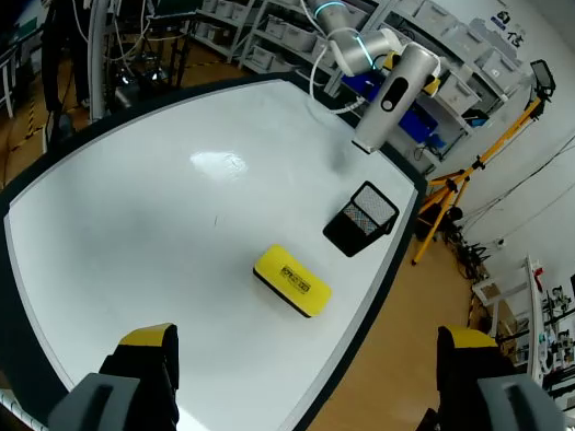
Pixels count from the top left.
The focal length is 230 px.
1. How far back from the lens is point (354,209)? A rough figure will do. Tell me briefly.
I'd say 33 centimeters.
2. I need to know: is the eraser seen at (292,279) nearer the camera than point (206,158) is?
yes
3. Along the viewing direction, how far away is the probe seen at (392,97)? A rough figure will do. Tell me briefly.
26 centimeters, roughly.
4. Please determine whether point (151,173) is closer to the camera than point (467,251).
yes
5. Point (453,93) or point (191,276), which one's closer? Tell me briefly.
Going with point (191,276).
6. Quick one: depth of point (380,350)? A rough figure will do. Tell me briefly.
About 111 centimeters from the camera.
